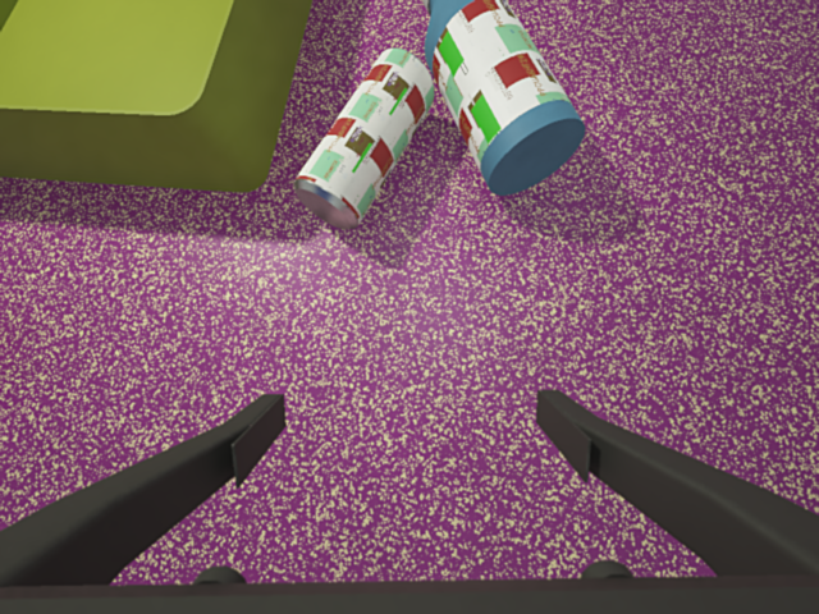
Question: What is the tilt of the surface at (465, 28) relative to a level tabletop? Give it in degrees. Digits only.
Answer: 29

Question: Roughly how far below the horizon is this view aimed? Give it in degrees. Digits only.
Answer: 76

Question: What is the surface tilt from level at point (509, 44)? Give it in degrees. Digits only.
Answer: 3

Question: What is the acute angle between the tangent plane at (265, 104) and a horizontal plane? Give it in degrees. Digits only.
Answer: 90

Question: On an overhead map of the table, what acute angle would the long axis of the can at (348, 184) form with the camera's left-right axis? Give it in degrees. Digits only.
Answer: 62

